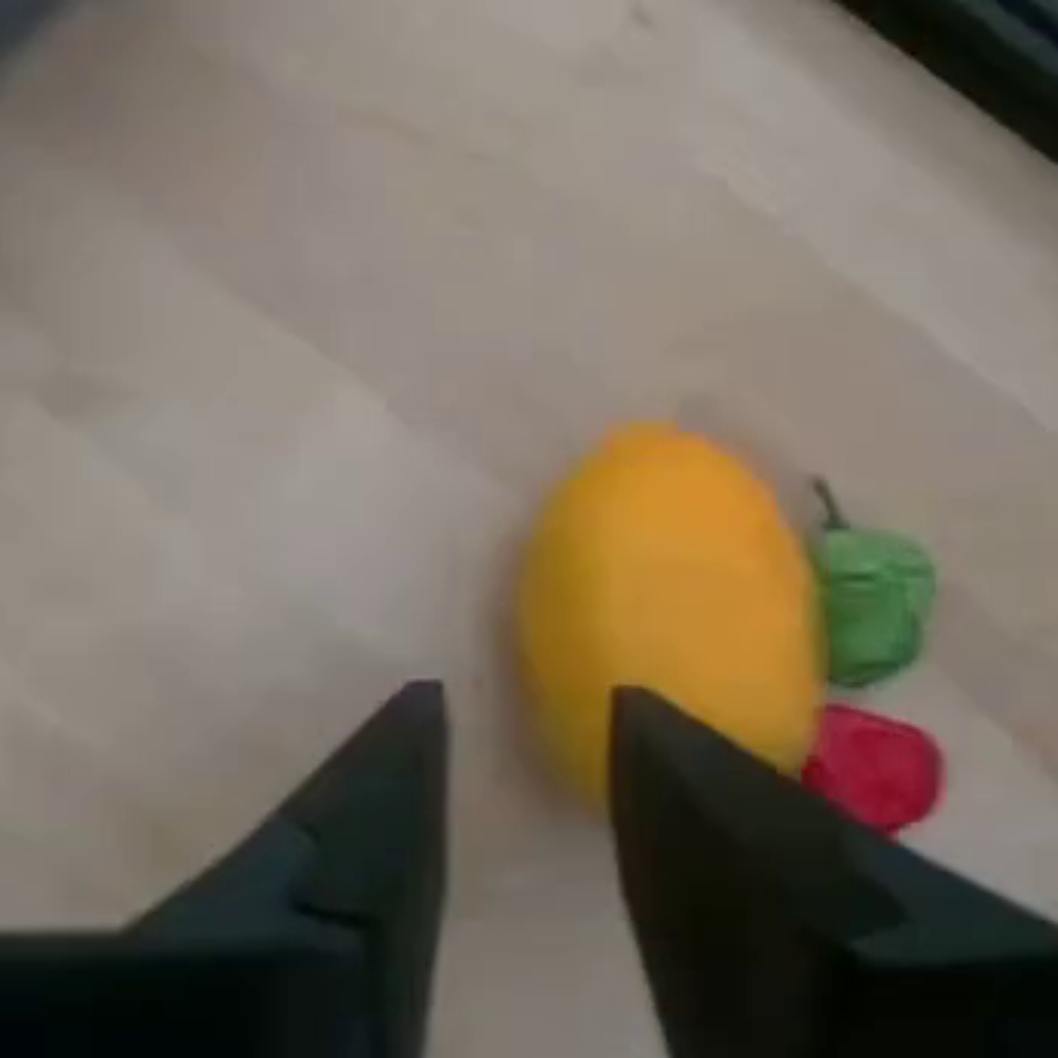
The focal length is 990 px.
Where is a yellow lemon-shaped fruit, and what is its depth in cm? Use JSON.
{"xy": [668, 606], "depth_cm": 17.1}
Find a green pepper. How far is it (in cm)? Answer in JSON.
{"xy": [873, 567], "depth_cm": 20.6}
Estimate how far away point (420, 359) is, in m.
0.223
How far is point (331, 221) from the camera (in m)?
0.226
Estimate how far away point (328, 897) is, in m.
0.060
